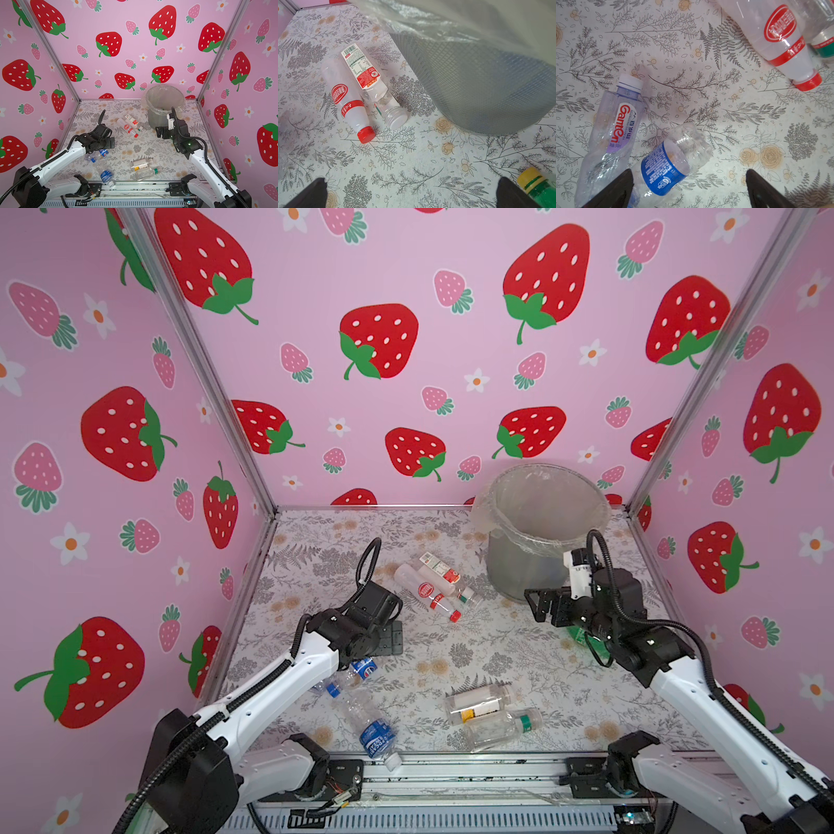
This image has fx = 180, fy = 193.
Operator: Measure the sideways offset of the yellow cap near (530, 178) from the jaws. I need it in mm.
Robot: It's 151 mm right.
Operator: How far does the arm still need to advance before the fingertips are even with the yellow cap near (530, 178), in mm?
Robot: Roughly 85 mm.
